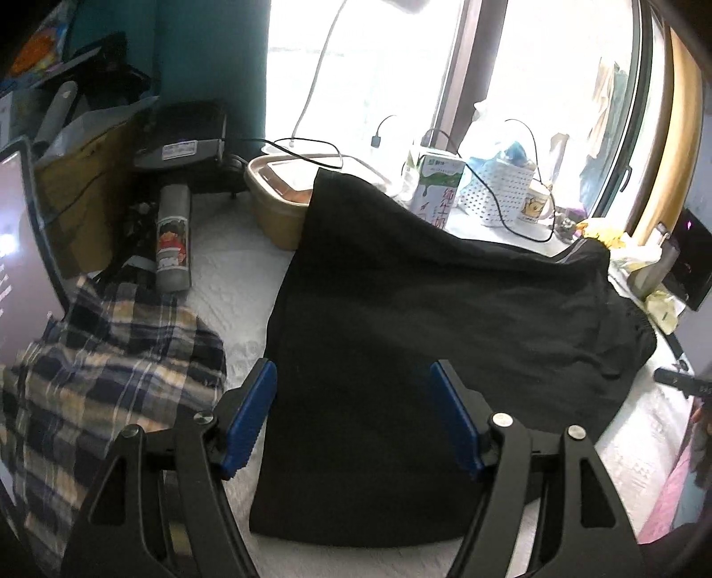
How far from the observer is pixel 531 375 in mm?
189

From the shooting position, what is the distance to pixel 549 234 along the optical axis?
0.440m

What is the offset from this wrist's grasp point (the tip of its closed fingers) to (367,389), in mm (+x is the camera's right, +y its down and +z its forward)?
(9, 24, 30)

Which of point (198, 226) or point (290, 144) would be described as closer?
point (198, 226)

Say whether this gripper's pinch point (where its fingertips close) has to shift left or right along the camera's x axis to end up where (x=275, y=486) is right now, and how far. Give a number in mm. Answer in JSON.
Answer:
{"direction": "left", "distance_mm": 41}

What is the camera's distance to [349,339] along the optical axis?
0.606ft

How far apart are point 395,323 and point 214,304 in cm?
14.5

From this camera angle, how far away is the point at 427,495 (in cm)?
11.7

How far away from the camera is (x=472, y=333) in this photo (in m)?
0.217

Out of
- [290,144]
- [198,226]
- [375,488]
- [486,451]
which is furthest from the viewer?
[290,144]

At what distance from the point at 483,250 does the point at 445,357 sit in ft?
0.485

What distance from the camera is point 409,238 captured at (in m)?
0.247

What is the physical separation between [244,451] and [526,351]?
0.778 feet

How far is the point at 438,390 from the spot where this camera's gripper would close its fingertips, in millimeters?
45

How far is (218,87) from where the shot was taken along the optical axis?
208 millimetres

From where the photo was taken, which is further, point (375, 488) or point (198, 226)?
point (198, 226)

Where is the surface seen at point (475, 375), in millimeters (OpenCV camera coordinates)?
(92, 61, 185)

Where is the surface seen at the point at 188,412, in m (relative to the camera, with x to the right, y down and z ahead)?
(-0.080, 0.057, 0.105)

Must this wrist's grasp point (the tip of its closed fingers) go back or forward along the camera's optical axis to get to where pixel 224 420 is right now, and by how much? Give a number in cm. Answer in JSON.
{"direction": "back", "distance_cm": 5.6}

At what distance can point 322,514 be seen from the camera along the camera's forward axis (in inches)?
4.09

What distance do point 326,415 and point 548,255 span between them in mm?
438

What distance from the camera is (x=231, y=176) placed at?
0.247 m

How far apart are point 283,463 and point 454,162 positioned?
0.340m

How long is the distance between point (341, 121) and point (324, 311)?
28.8 centimetres

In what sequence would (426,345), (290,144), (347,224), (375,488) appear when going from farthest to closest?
1. (290,144)
2. (347,224)
3. (426,345)
4. (375,488)

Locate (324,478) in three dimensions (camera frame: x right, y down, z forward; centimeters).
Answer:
(-1.5, 9.8, 12.0)

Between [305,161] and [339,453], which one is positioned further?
[305,161]
